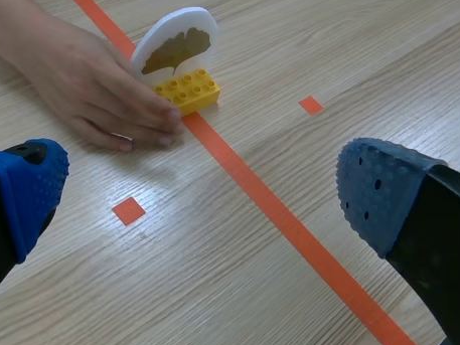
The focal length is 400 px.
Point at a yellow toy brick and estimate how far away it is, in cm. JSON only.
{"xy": [193, 92], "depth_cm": 37.8}
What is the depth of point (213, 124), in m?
0.382
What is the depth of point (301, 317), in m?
0.281
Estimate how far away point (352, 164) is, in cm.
10.5
